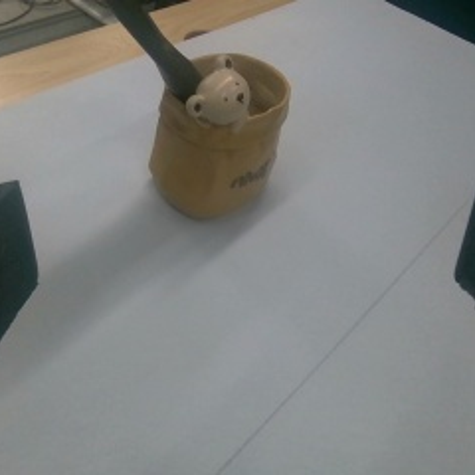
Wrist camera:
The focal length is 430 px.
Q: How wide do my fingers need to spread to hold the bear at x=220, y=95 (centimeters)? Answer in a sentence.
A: The real-world width of the bear at x=220, y=95 is close to 2.9 cm.
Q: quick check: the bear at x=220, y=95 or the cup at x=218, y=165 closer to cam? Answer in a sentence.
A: Between the bear at x=220, y=95 and the cup at x=218, y=165, the lens is nearest to the bear.
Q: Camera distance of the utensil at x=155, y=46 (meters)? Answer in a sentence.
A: From the lens, the utensil at x=155, y=46 is about 0.202 m away.
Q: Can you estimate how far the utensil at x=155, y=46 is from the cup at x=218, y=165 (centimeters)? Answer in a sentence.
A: The straight-line distance between the cup at x=218, y=165 and the utensil at x=155, y=46 is 7.3 cm.
